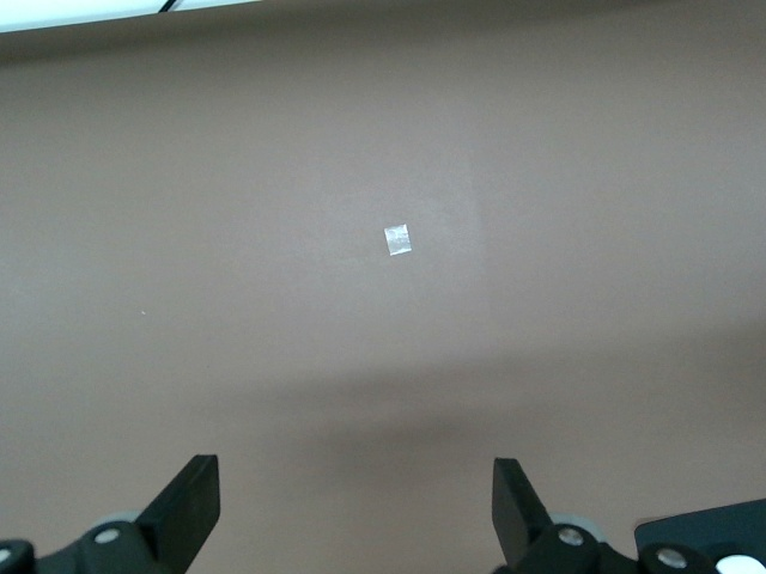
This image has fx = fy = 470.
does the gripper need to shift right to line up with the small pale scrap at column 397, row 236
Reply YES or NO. YES
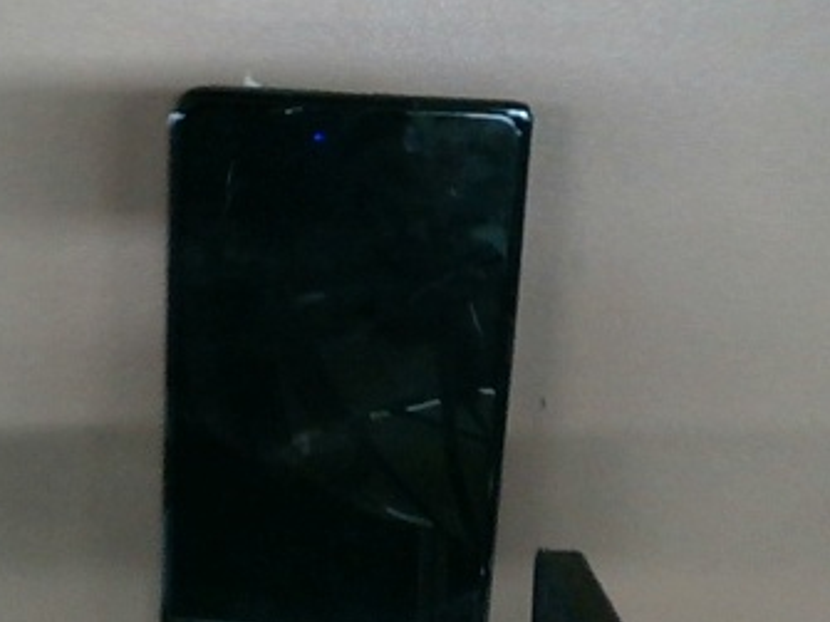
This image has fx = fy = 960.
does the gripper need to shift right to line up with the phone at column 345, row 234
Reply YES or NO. YES
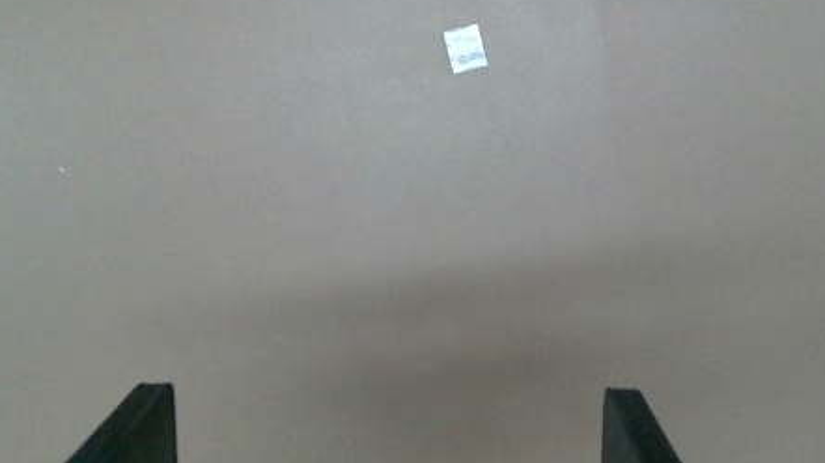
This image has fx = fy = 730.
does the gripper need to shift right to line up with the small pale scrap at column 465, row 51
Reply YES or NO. YES
